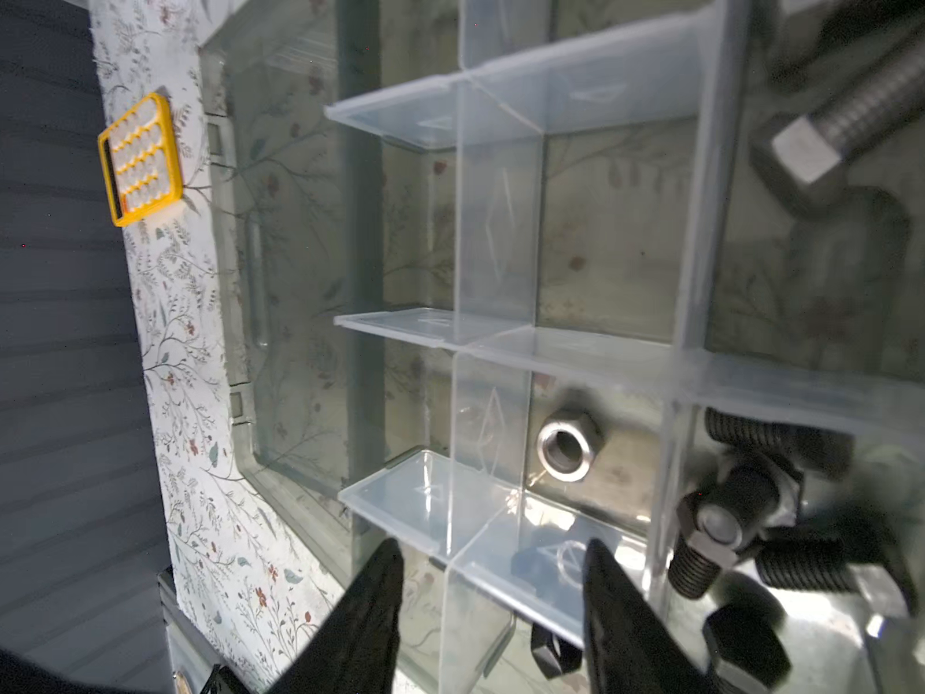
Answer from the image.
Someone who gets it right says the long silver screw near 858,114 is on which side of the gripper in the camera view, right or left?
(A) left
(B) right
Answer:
B
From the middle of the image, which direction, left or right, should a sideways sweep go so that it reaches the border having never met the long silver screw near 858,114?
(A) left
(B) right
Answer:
A
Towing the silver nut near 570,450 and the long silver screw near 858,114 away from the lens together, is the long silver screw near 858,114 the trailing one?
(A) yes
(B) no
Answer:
A
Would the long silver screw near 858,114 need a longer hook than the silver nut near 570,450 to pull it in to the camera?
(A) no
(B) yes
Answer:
A
